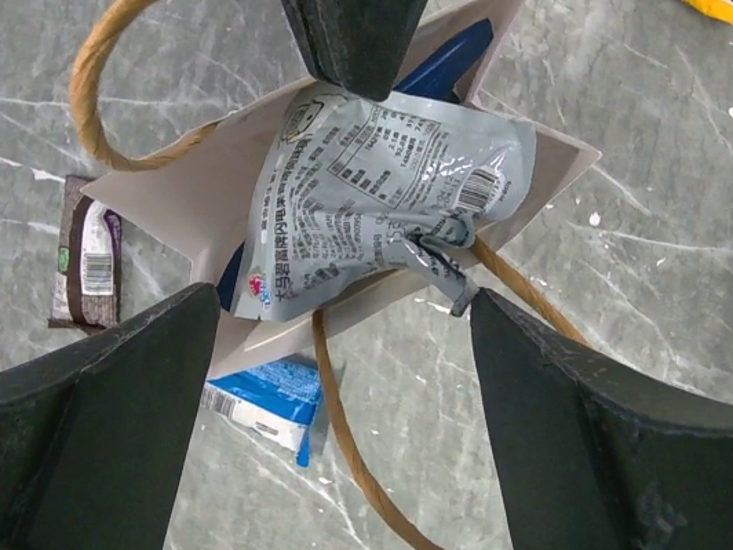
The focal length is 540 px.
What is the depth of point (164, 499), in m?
0.112
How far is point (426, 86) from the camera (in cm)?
16.9
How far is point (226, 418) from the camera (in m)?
0.379
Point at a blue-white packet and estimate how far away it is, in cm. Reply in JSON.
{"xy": [274, 397], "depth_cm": 35.2}
